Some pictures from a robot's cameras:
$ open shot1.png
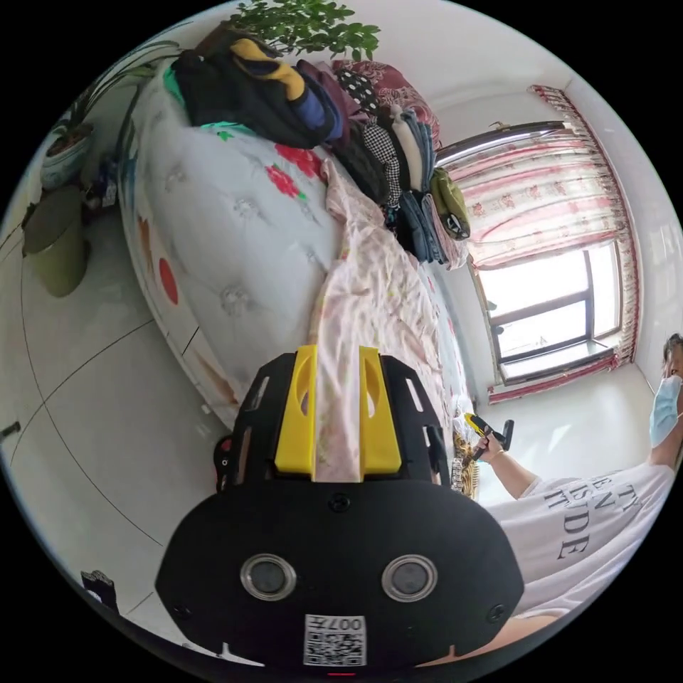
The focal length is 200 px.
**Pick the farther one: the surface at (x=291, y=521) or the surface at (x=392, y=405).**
the surface at (x=392, y=405)

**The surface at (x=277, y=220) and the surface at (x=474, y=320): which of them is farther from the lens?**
the surface at (x=474, y=320)

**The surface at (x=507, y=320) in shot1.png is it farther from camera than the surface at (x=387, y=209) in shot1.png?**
yes

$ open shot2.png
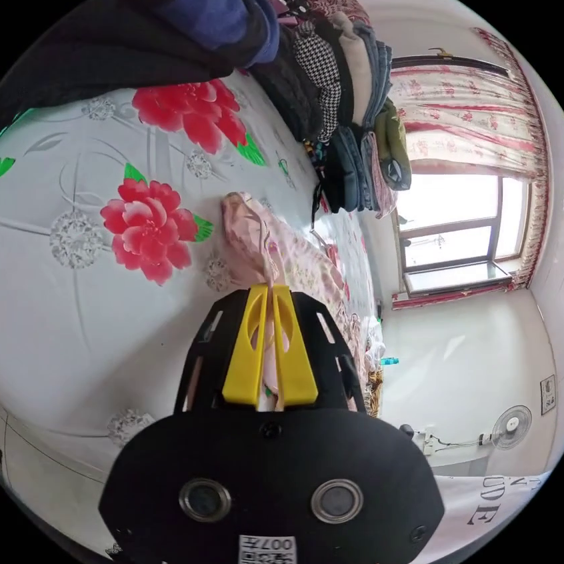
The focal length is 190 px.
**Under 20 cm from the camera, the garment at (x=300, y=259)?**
no

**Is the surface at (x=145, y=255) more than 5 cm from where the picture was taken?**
yes

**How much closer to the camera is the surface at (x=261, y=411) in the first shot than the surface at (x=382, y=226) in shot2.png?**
165.9 cm

